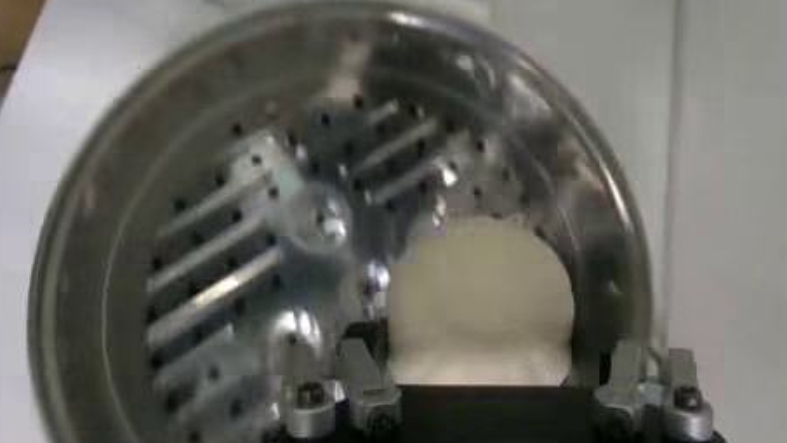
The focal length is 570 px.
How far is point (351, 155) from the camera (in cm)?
36.0
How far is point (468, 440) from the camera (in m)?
0.14
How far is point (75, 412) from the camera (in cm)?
24.3
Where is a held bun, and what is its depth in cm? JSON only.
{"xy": [471, 310], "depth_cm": 22.2}
